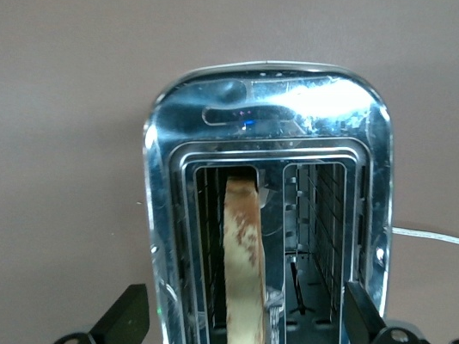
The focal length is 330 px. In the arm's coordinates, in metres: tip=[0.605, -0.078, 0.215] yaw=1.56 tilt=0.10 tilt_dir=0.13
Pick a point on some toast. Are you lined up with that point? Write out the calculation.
Toast: at (244, 269)
Going straight down, the gripper lands at: (247, 275)
Offset right in the picture: about -0.002 m
Offset up in the picture: about 0.004 m
Picture right, in the arm's axes = (cos(yaw), sin(yaw)) = (cos(1.56), sin(1.56)) = (0.011, 1.000)
Picture up, in the arm's axes = (-sin(yaw), cos(yaw)) = (-1.000, 0.011)
Move = offset right * picture right + offset up * picture up = -0.002 * (0.011, 1.000) + 0.004 * (-1.000, 0.011) = (-0.004, -0.002) m
Target = tip + move = (0.605, -0.078) + (-0.004, -0.002) = (0.601, -0.080) m
Distance to move = sqrt((-0.004)^2 + (-0.002)^2) = 0.004 m
Lined up (within 0.02 m)? 0.004 < 0.02, so yes
